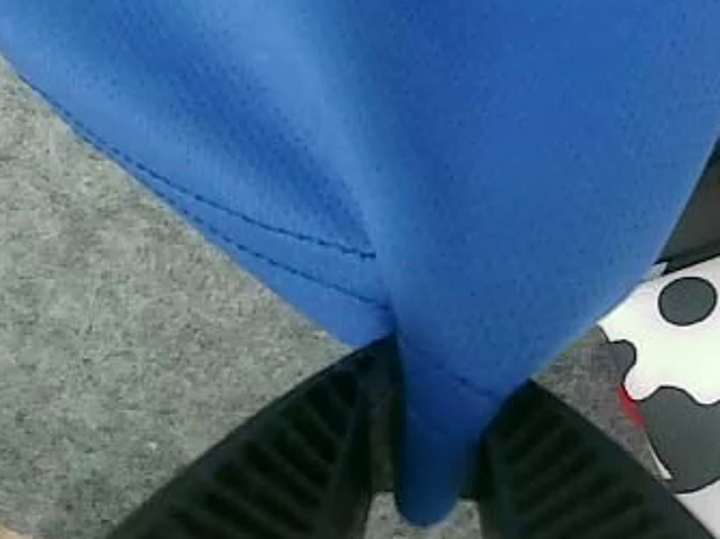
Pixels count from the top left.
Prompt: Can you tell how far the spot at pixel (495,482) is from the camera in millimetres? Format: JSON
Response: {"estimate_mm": 110}

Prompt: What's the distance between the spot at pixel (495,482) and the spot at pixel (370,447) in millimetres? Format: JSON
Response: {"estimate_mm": 19}

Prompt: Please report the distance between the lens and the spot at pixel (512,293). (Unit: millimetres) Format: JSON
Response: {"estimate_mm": 128}

